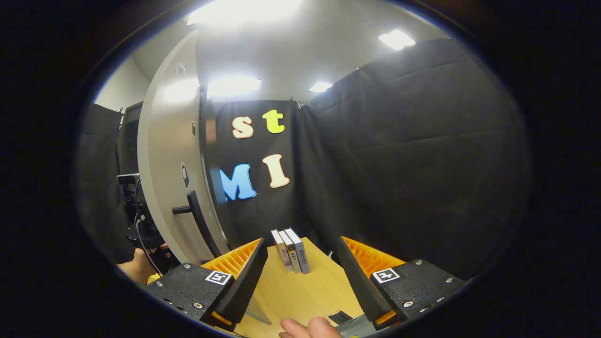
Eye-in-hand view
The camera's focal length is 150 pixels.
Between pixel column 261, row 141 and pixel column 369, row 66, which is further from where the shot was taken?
pixel column 261, row 141
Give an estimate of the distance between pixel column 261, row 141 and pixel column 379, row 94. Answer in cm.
104.9 cm
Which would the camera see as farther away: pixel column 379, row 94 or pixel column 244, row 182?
pixel column 244, row 182
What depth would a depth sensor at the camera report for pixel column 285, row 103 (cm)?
156.3 cm
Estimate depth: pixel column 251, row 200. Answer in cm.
110.7 cm
